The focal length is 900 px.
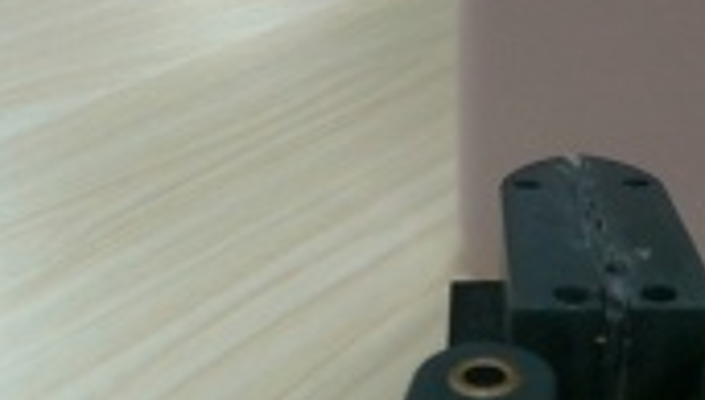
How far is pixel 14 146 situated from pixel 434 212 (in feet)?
0.434

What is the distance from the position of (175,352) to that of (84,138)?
98 mm

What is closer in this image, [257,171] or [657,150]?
[657,150]

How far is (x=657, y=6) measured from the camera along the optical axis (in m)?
0.139

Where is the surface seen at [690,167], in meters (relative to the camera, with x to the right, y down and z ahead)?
(0.060, -0.006, 0.152)

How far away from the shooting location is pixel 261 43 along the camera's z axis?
13.29 inches

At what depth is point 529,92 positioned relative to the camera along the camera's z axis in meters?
0.173

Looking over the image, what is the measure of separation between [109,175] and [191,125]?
0.105 ft

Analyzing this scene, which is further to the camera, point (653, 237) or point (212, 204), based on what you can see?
point (212, 204)

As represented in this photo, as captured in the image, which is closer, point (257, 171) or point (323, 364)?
point (323, 364)

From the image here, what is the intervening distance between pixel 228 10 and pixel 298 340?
0.567 feet

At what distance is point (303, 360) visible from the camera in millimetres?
223

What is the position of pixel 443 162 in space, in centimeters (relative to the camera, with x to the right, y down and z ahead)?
(2.9, -1.2, 27.9)

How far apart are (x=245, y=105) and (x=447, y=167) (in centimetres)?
7.4

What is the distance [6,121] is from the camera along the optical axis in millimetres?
305

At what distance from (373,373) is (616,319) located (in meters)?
0.145

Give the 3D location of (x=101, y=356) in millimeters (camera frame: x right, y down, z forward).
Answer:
(-59, 37, 228)

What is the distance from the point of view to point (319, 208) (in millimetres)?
265

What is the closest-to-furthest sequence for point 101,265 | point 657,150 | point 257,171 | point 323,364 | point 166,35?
point 657,150 < point 323,364 < point 101,265 < point 257,171 < point 166,35

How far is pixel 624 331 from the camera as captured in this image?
7.7 centimetres

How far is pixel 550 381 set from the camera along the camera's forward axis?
7.0 centimetres

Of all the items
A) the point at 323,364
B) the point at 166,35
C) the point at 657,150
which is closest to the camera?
the point at 657,150

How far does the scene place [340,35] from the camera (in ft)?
1.119
